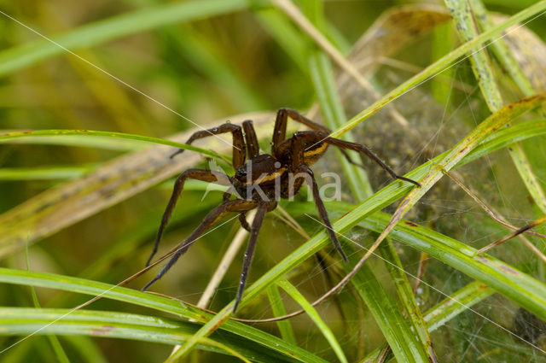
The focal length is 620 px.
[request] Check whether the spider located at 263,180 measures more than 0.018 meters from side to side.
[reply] Yes
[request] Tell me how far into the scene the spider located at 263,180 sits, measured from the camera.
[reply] 113 millimeters
